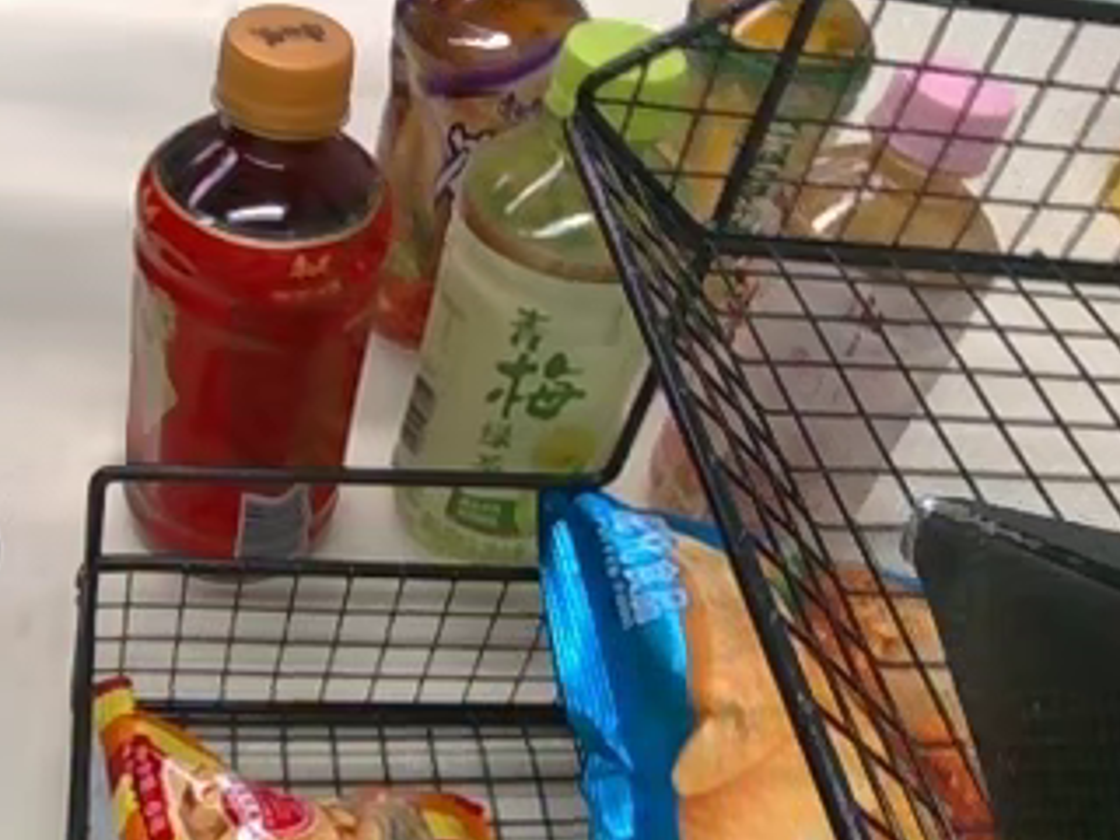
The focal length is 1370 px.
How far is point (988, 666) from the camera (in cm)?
9.4
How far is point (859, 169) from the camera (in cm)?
33.3
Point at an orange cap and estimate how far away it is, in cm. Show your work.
Position in the image: (285, 57)
Opposite edges: (278, 139), (292, 10)
Size in pixels = √((292 - 278)² + (139 - 10)²) = 130 px
Real size ≈ 2.9 cm
Distance from the camera = focal length · real size / size in pixels = 1370 · 2.9 / 130 = 30.6 cm
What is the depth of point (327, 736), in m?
0.339
